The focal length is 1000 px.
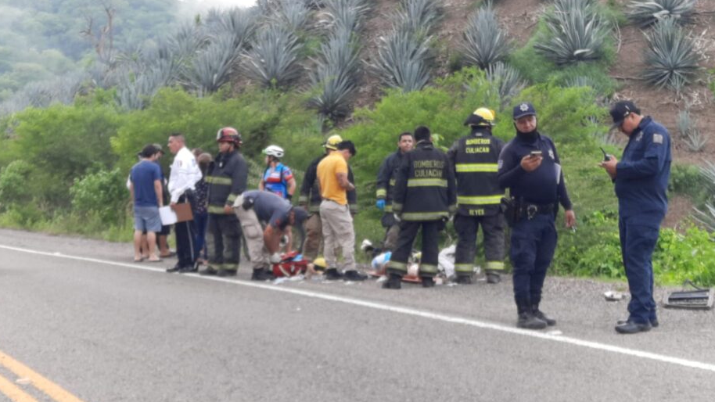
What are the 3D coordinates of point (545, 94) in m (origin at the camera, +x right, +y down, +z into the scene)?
(3.03, -1.72, 16.14)

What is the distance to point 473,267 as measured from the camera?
12.1 meters

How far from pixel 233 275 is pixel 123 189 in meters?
10.9

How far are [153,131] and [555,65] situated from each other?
1081 centimetres

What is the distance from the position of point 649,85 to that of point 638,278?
17947 mm

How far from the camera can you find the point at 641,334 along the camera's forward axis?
799 centimetres

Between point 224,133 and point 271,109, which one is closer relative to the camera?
point 224,133

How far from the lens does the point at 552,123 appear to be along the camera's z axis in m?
15.2

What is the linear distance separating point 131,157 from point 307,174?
26.2 feet

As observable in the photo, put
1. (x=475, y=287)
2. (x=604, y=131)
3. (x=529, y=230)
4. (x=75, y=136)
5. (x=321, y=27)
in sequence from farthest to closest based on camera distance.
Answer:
1. (x=321, y=27)
2. (x=75, y=136)
3. (x=604, y=131)
4. (x=475, y=287)
5. (x=529, y=230)

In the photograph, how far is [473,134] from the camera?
11.8 m

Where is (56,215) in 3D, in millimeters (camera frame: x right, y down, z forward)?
(-7965, 383, 26488)

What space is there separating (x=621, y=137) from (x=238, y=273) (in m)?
12.3

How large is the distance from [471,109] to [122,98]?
58.2 ft

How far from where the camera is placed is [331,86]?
2596 cm

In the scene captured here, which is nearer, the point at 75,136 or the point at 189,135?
the point at 189,135

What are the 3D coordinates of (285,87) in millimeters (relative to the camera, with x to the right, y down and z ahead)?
(-2046, -3218, 28338)

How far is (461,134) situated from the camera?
1514cm

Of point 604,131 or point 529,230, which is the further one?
point 604,131

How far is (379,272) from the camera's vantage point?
1284 cm

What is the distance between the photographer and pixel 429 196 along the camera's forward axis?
11269 millimetres

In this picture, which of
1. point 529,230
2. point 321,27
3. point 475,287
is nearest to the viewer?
point 529,230

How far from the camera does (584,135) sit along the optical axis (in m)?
15.2
